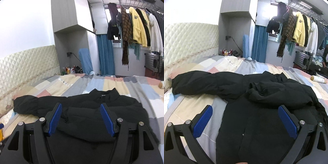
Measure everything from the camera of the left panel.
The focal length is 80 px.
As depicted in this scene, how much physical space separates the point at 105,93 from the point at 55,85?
0.47m

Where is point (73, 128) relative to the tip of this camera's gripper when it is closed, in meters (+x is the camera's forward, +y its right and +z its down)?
(0.114, -0.028, 0.125)

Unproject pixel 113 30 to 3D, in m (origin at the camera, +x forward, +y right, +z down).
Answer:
(1.248, 0.654, -1.074)

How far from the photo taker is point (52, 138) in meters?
0.25

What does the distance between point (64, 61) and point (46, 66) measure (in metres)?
0.48

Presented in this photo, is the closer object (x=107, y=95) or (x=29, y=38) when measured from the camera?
(x=107, y=95)

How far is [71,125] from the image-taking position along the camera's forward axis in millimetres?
250

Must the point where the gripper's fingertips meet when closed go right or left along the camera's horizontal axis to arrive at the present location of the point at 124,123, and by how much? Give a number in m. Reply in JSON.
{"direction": "right", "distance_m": 0.048}

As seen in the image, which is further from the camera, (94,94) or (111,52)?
(111,52)

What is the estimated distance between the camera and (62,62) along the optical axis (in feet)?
4.28

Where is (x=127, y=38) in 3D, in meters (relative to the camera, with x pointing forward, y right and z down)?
(0.803, 0.622, -0.598)

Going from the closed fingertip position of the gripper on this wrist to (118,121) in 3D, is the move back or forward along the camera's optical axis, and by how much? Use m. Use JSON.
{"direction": "back", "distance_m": 0.058}

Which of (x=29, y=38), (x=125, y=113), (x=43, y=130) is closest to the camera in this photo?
(x=43, y=130)

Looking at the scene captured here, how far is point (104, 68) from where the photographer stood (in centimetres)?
204.3

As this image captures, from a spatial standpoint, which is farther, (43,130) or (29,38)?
(29,38)

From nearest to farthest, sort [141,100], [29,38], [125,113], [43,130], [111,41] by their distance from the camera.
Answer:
[43,130] < [125,113] < [141,100] < [29,38] < [111,41]

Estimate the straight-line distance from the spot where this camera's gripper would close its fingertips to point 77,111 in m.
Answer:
0.20

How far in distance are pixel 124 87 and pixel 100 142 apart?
1.711ft

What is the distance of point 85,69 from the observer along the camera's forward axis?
3.651 feet

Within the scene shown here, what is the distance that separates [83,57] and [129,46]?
1.18 metres

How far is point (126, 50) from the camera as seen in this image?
109.8 centimetres

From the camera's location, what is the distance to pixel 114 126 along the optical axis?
0.07 m

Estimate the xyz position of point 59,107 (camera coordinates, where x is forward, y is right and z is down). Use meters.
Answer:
(0.104, -0.032, 0.037)

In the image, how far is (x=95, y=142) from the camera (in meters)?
0.22

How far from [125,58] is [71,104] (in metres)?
1.22

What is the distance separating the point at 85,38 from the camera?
123.1 centimetres

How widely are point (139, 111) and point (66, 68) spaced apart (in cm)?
134.5
